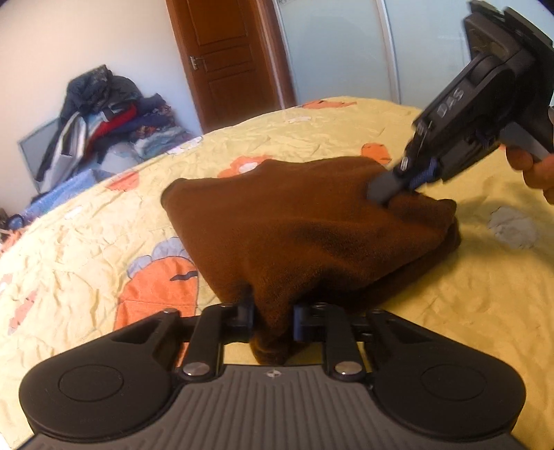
- Compute the depth of pixel <127, 105> in camera coordinates. Use a full sentence.
- Looking through the camera, pixel <127, 105> is about 1.46 m away.
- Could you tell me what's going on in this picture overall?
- A brown piece of clothing lies crumpled on a bed with a yellow-orange patterned cover, with black gripper fingers at the bottom of the view. Another dark gripper reaches in from the right, close to the fabric. Behind the bed are a pile of dark clothes, a pale wall and a wooden door.
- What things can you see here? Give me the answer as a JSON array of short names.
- ["brown garment", "patterned yellow-orange bed cover", "black gripper fingers", "dark gripper on the right", "pile of dark clothes", "wooden door", "pale wall"]
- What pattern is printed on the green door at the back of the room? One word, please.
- Brown
